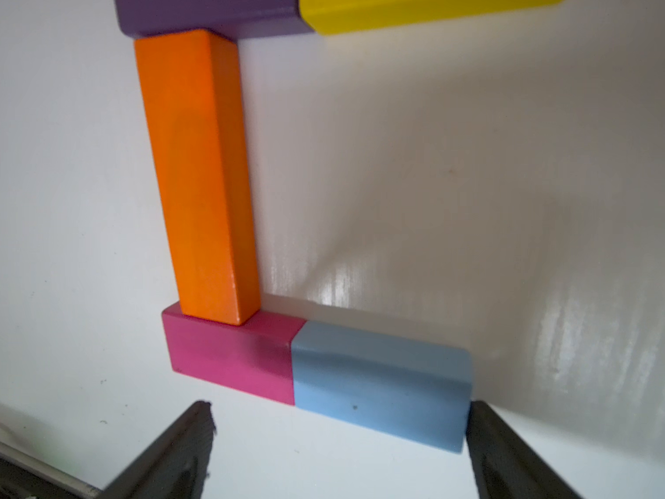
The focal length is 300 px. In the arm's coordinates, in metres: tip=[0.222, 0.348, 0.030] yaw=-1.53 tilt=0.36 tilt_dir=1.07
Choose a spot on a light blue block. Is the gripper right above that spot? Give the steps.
Light blue block: pixel (380, 383)
Going straight down, the gripper lands at: (344, 403)
Error right in the picture ~ 0.012 m
Error up in the picture ~ 0.010 m
Picture right, in the arm's axes = (cos(yaw), sin(yaw)) = (cos(-1.53), sin(-1.53)) = (0.041, -0.999)
Picture up, in the arm's axes = (-sin(yaw), cos(yaw)) = (0.999, 0.041)
Move = error right * picture right + error up * picture up = 0.012 * (0.041, -0.999) + 0.010 * (0.999, 0.041) = (0.010, -0.012) m
New position = tip + move = (0.222, 0.348) + (0.010, -0.012) = (0.232, 0.336) m
Distance to move = sqrt(0.010**2 + (-0.012)**2) = 0.016 m
Lined up (within 0.02 m)? 0.016 < 0.02, so yes
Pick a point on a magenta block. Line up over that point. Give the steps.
Magenta block: pixel (229, 351)
Going straight down, the gripper lands at: (344, 403)
Error right in the picture ~ -0.048 m
Error up in the picture ~ 0.009 m
Picture right, in the arm's axes = (cos(yaw), sin(yaw)) = (cos(-1.53), sin(-1.53)) = (0.041, -0.999)
Picture up, in the arm's axes = (-sin(yaw), cos(yaw)) = (0.999, 0.041)
Move = error right * picture right + error up * picture up = -0.048 * (0.041, -0.999) + 0.009 * (0.999, 0.041) = (0.007, 0.048) m
New position = tip + move = (0.222, 0.348) + (0.007, 0.048) = (0.229, 0.396) m
Distance to move = sqrt(0.007**2 + 0.048**2) = 0.049 m
Lined up already (within 0.02 m)? 0.049 >= 0.02, so no
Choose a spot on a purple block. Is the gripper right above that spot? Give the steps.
Purple block: pixel (206, 12)
Going straight down, the gripper lands at: (344, 403)
Error right in the picture ~ -0.040 m
Error up in the picture ~ 0.112 m
Picture right, in the arm's axes = (cos(yaw), sin(yaw)) = (cos(-1.53), sin(-1.53)) = (0.041, -0.999)
Picture up, in the arm's axes = (-sin(yaw), cos(yaw)) = (0.999, 0.041)
Move = error right * picture right + error up * picture up = -0.040 * (0.041, -0.999) + 0.112 * (0.999, 0.041) = (0.110, 0.045) m
New position = tip + move = (0.222, 0.348) + (0.110, 0.045) = (0.332, 0.393) m
Distance to move = sqrt(0.110**2 + 0.045**2) = 0.119 m
Lined up (within 0.02 m)? 0.119 >= 0.02, so no
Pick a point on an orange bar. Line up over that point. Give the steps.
Orange bar: pixel (197, 177)
Going straight down, the gripper lands at: (344, 403)
Error right in the picture ~ -0.052 m
Error up in the picture ~ 0.070 m
Picture right, in the arm's axes = (cos(yaw), sin(yaw)) = (cos(-1.53), sin(-1.53)) = (0.041, -0.999)
Picture up, in the arm's axes = (-sin(yaw), cos(yaw)) = (0.999, 0.041)
Move = error right * picture right + error up * picture up = -0.052 * (0.041, -0.999) + 0.070 * (0.999, 0.041) = (0.068, 0.055) m
New position = tip + move = (0.222, 0.348) + (0.068, 0.055) = (0.290, 0.403) m
Distance to move = sqrt(0.068**2 + 0.055**2) = 0.087 m
Lined up already (within 0.02 m)? 0.087 >= 0.02, so no
